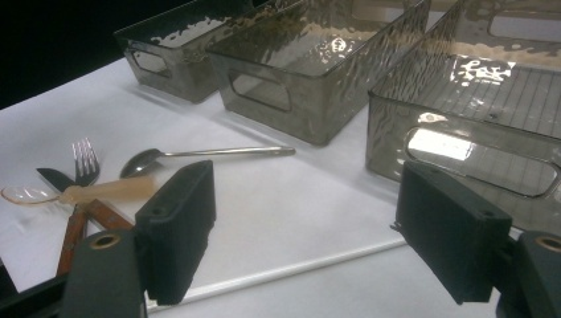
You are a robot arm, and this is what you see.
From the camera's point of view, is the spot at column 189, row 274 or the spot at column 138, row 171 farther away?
I think the spot at column 138, row 171.
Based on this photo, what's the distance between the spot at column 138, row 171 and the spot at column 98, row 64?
Roughly 45 centimetres.
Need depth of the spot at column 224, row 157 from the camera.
The depth is 30 centimetres.
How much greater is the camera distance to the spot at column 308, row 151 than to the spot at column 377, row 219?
It's 7 centimetres farther away.
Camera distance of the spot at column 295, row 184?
Close to 26 centimetres.
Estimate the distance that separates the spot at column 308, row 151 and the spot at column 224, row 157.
9 centimetres or so.
